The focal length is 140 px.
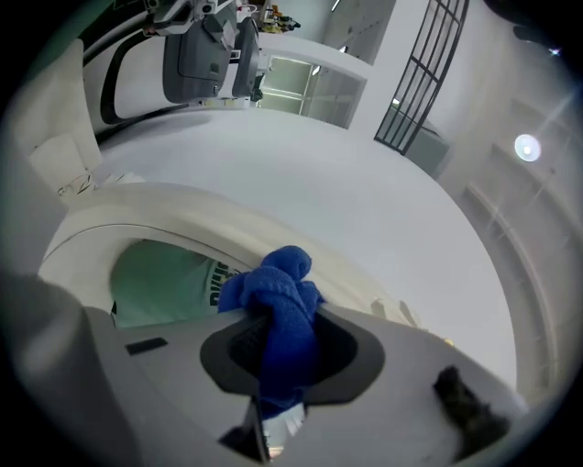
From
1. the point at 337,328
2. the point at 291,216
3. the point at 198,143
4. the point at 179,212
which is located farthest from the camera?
the point at 198,143

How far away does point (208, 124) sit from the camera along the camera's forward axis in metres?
0.50

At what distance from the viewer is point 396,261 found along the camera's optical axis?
185 mm

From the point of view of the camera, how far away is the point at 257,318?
75 millimetres

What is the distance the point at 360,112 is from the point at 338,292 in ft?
8.17

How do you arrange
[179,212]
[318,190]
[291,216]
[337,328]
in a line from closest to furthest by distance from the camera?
[337,328] → [179,212] → [291,216] → [318,190]

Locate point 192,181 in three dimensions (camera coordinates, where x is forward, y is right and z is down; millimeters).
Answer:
(206, -173, -92)

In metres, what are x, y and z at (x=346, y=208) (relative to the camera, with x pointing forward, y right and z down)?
(0.240, 0.099, -0.045)

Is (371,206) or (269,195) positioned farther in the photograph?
(371,206)

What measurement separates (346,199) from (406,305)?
21.4 cm

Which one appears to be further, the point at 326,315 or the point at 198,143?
the point at 198,143

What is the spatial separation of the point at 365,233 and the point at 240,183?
22.3cm

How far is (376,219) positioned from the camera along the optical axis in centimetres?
24.3

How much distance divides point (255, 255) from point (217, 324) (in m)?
0.06

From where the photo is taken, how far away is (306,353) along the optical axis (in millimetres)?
72

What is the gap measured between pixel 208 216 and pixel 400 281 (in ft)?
0.82

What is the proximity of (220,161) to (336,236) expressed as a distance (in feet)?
0.92

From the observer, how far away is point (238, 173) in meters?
0.24

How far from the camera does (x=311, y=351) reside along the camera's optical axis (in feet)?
0.24

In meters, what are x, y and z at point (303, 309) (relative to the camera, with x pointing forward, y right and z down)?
(0.084, 0.008, 0.050)

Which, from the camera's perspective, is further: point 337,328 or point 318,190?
point 318,190

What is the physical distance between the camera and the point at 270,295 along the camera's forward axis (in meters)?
0.08

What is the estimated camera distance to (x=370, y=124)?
5.303 ft
